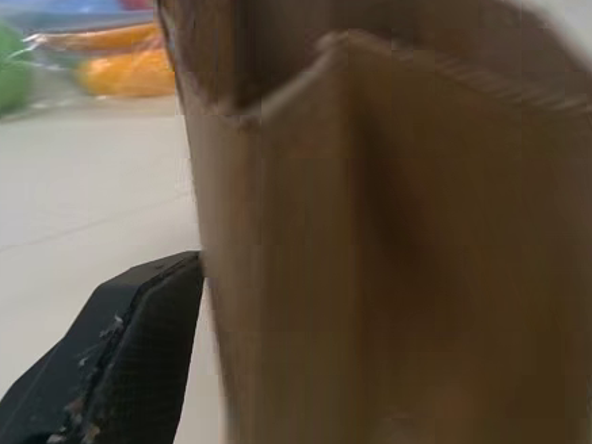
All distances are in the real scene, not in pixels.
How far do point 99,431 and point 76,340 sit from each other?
12 millimetres

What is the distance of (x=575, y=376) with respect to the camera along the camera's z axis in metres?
0.070

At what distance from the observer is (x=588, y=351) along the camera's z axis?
0.069 meters

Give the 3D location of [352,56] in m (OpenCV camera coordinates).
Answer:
(0.007, -0.021, 0.066)

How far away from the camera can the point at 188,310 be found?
9.0 cm

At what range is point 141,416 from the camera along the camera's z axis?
7.1 centimetres

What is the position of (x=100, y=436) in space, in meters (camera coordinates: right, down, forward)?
(-0.022, 0.025, 0.063)

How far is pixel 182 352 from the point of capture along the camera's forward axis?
0.284ft

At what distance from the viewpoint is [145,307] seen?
0.074 m

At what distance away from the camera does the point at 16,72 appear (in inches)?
16.52

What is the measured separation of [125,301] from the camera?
74 mm

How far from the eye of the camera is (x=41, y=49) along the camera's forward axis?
0.423 meters

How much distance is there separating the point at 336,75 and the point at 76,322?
4.6 cm

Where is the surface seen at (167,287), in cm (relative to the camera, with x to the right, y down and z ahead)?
(-1.9, 1.0, 8.1)
